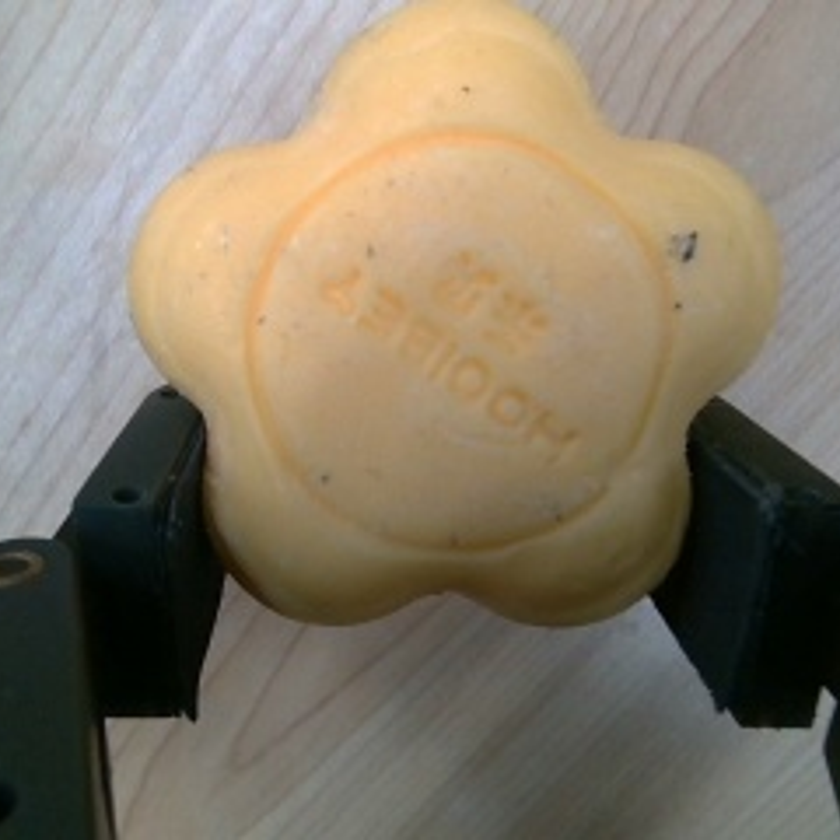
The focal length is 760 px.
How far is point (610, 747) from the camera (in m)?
0.131
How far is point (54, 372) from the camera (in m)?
0.118
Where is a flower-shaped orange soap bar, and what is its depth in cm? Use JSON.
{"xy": [456, 285], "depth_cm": 6.1}
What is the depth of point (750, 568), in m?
0.071
